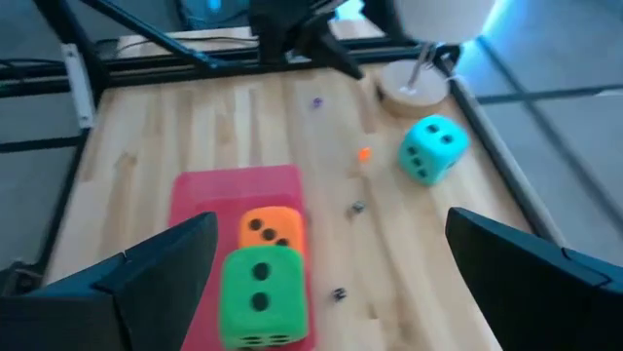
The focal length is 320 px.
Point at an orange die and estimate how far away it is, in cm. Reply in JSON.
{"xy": [271, 224], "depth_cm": 40.8}
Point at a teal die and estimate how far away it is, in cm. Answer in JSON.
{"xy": [435, 142], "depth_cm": 49.0}
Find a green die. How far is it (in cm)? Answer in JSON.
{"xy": [263, 311], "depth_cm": 27.6}
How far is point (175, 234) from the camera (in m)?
0.085
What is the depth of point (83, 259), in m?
0.459
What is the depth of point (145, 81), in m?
0.673
